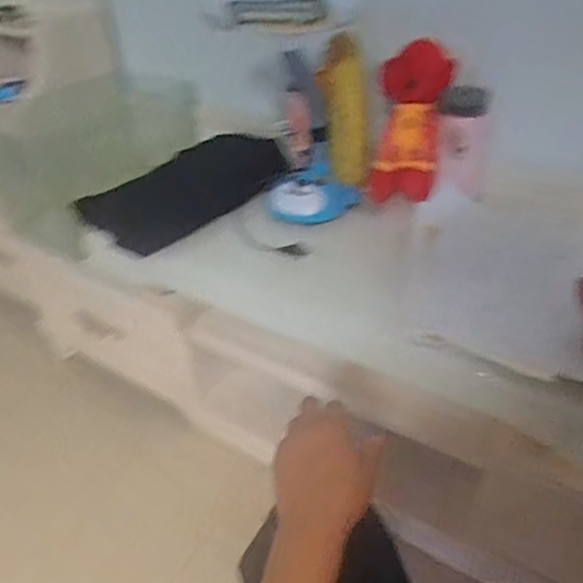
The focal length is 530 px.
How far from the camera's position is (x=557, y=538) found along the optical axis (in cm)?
70.9

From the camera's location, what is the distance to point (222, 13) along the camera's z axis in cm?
97.8

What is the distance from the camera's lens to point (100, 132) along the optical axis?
1.247m

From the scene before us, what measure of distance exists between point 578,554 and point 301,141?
77.2cm

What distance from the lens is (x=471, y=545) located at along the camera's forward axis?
0.836 metres

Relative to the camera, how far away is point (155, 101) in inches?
51.39

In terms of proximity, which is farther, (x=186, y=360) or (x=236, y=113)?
(x=236, y=113)

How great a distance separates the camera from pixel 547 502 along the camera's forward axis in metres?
0.686

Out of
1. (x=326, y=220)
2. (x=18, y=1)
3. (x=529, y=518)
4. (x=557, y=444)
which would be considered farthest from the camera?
(x=18, y=1)

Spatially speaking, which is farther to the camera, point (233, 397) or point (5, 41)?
point (5, 41)

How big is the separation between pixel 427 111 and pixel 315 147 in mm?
218

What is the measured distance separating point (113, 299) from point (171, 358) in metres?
0.161

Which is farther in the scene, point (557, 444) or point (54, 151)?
point (54, 151)

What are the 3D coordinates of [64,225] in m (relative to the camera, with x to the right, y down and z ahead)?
(-0.439, -0.127, 1.033)

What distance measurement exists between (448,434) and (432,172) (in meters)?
0.420

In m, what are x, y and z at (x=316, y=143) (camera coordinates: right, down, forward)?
(0.045, -0.262, 0.947)

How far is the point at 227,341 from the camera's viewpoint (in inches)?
36.71

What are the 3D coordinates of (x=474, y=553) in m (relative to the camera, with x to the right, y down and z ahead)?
(0.289, 0.414, 0.843)

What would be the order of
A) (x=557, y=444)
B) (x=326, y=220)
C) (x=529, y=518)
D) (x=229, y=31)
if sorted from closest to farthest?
(x=557, y=444)
(x=529, y=518)
(x=326, y=220)
(x=229, y=31)

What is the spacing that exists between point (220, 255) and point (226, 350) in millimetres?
194

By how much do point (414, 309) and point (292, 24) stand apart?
480mm

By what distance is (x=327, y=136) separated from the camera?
91.8cm

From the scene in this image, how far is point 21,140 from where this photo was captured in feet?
4.171
